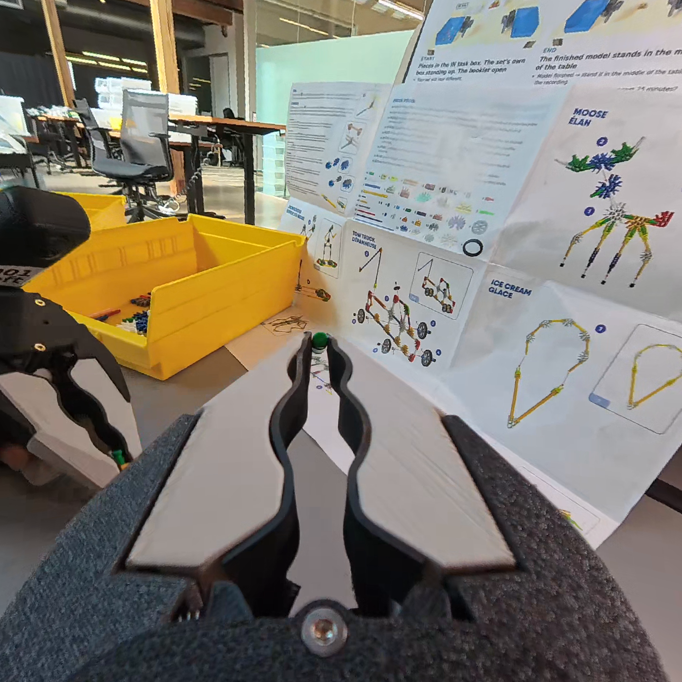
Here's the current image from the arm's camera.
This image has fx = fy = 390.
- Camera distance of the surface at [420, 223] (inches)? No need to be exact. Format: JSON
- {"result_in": 17}
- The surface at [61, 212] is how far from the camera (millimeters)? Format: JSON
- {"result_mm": 218}
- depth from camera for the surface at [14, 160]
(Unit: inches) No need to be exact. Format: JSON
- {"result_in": 84}
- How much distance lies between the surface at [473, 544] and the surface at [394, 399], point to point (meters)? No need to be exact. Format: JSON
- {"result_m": 0.04}
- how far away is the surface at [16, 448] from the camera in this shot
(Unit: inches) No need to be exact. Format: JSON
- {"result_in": 9}
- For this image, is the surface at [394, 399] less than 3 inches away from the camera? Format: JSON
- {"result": false}
